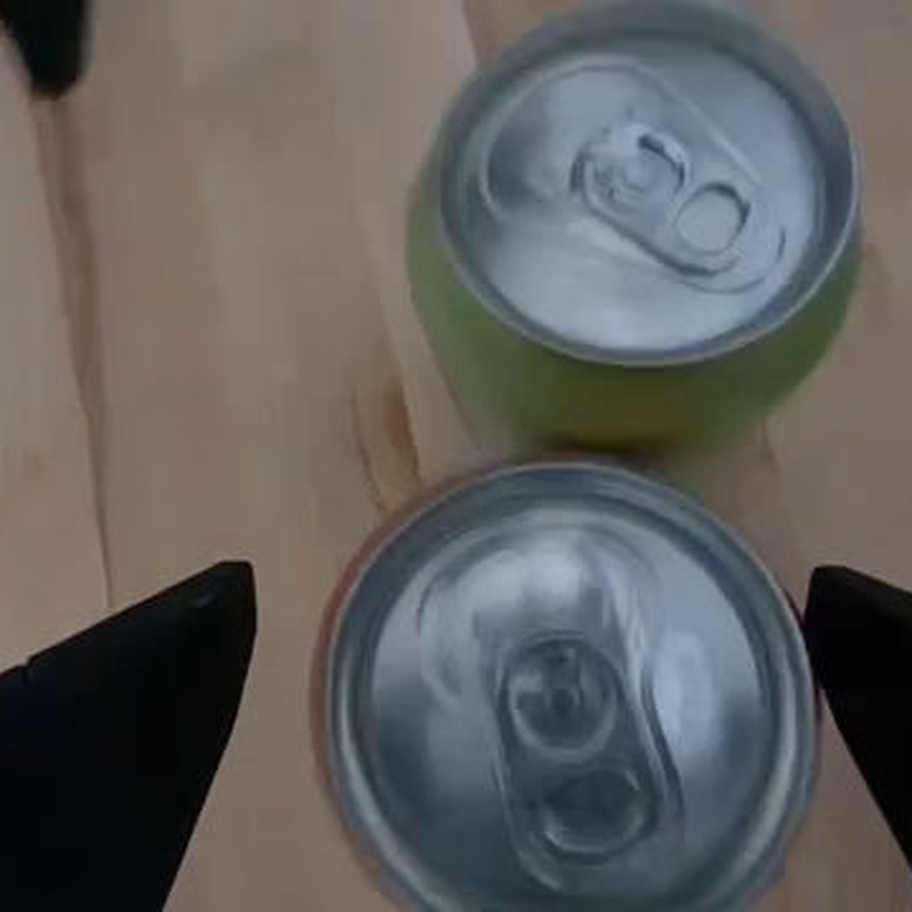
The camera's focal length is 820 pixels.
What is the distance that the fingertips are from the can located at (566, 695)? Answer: Around 0.7 inches, I'd say.
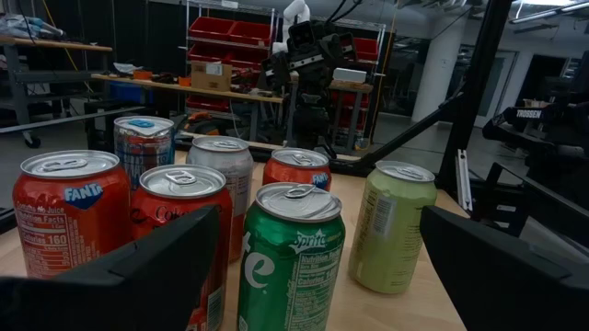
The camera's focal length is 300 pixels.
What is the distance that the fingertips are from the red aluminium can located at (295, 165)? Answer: Around 6.2 inches, I'd say.
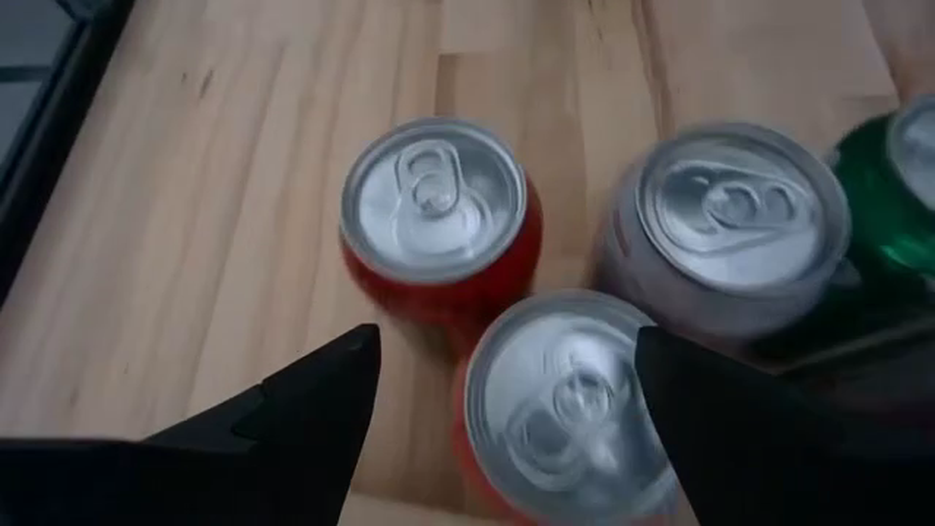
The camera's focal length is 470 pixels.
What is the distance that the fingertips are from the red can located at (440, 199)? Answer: Around 2.1 inches, I'd say.
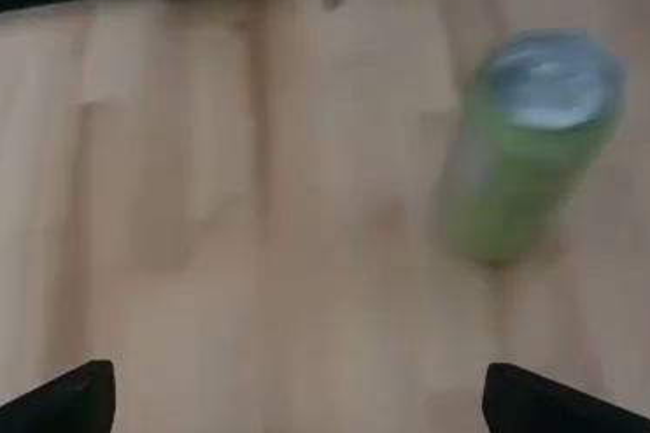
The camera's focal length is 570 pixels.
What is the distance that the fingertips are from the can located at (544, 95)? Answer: Around 8.0 inches, I'd say.
